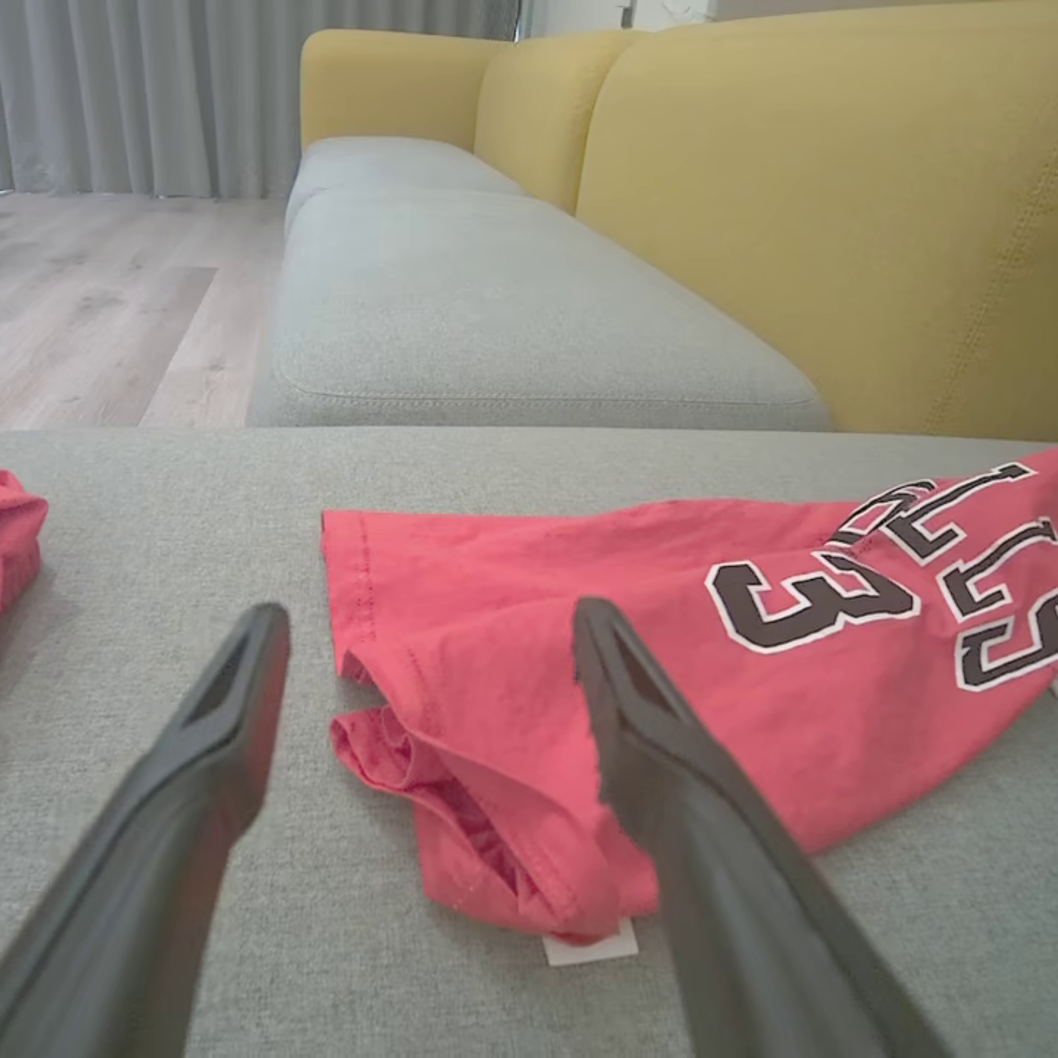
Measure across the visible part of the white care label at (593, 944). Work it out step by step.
True size ≈ 2.5 cm
Opposite edges: (547, 955), (633, 935)
Size in pixels = sqrt((633 - 547)^2 + (955 - 935)^2) = 88 px
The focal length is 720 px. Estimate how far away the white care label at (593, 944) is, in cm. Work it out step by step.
Depth = focal length * true size / size in pixels = 720 * 2.5 / 88 = 20.5 cm
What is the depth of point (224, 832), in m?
0.078
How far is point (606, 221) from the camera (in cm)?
138.3
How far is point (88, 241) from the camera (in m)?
2.553
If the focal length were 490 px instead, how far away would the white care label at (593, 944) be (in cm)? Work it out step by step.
Depth = focal length * true size / size in pixels = 490 * 2.5 / 88 = 13.9 cm
